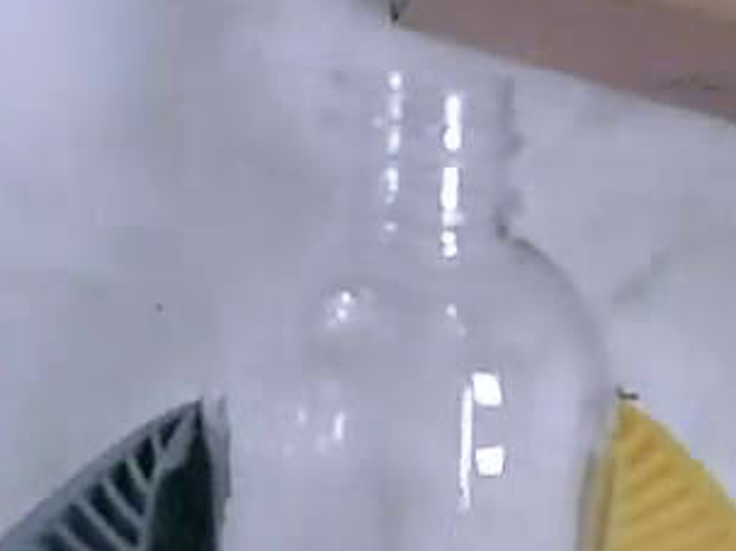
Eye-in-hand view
the spot at (x=358, y=406) depth (from camera) (cm) = 12.4
straight-line distance the spot at (x=525, y=134) to the spot at (x=57, y=25) (cm) = 6.6
shallower of the spot at (x=57, y=25) and the spot at (x=538, y=518) = spot at (x=538, y=518)
